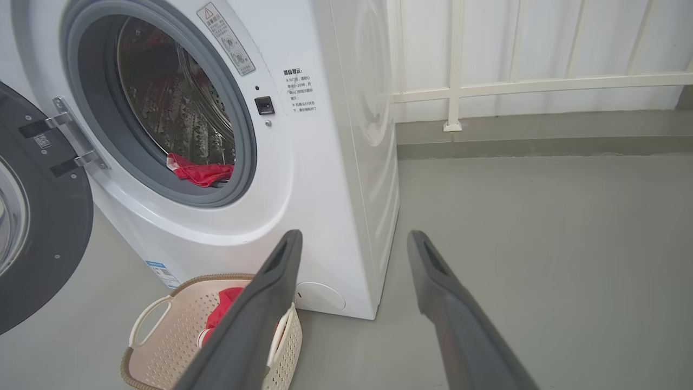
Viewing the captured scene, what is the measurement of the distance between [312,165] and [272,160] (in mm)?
68

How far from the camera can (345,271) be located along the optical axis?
42.9 cm

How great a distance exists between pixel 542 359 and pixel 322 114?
19.40 inches

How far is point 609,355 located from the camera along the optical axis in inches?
14.93

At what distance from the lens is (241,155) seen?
364 mm

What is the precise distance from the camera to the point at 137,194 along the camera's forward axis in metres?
0.49

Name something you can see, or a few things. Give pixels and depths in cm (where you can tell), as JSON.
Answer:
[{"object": "open door", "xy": [44, 227]}, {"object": "white railing", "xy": [455, 87], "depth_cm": 92.4}]

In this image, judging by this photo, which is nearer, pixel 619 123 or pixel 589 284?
pixel 589 284

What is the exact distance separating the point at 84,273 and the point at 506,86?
1.53 m

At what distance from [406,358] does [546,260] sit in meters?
0.36

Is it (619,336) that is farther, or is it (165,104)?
(165,104)

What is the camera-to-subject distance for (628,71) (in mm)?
757

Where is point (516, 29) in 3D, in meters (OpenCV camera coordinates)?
(0.549, -0.526, 0.814)

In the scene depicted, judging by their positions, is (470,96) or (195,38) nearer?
(195,38)

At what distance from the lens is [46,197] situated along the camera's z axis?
40.3cm

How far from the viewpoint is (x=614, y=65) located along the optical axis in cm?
77.5

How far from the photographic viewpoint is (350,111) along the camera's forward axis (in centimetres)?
33.0

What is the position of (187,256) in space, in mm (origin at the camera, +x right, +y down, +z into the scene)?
(-324, 128, 543)
